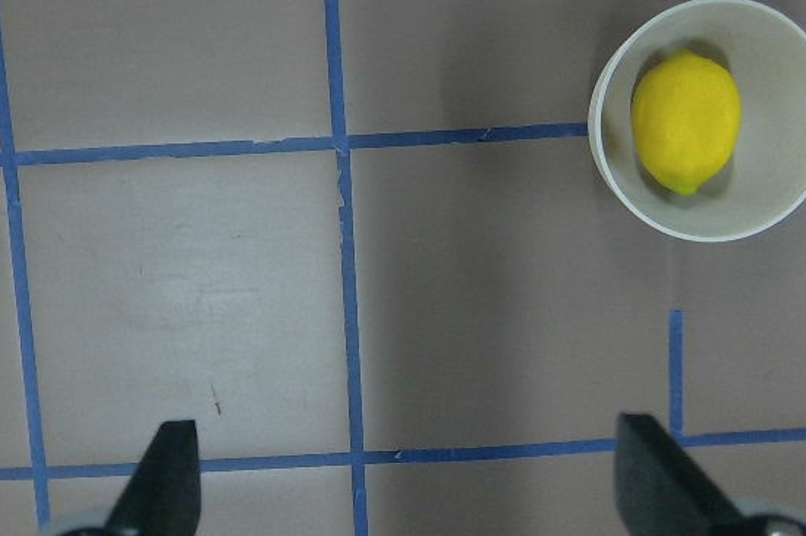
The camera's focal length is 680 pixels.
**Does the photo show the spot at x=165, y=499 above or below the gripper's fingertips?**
below

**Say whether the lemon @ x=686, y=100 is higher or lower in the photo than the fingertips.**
higher

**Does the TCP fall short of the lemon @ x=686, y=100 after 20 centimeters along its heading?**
yes

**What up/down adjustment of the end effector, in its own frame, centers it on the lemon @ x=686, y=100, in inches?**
3.2 inches up

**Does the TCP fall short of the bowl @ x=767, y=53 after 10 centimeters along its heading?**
yes

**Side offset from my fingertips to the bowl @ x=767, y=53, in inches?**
10.0 inches right

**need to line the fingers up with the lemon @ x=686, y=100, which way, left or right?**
right

